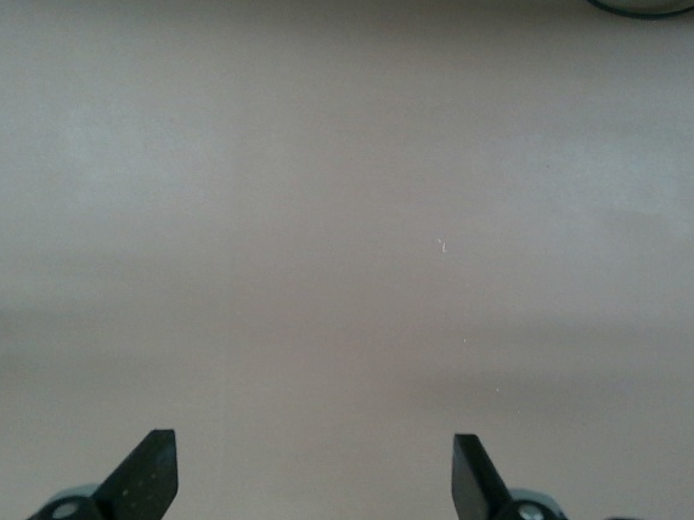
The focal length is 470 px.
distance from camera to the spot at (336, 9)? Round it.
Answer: 56 centimetres
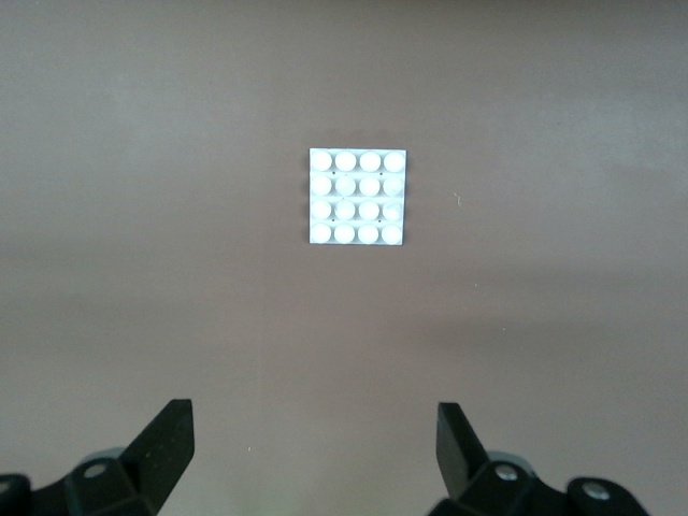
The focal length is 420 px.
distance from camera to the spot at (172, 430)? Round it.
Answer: 13 centimetres
